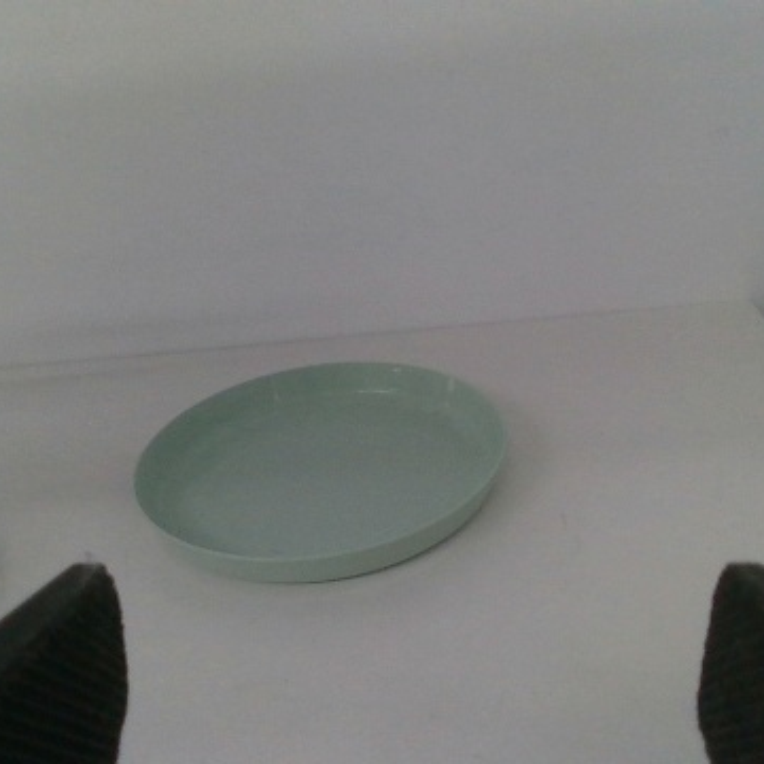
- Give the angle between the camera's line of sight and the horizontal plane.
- 26°.
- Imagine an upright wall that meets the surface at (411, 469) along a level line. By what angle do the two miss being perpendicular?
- 1°.
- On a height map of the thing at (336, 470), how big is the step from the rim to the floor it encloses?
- 16mm.
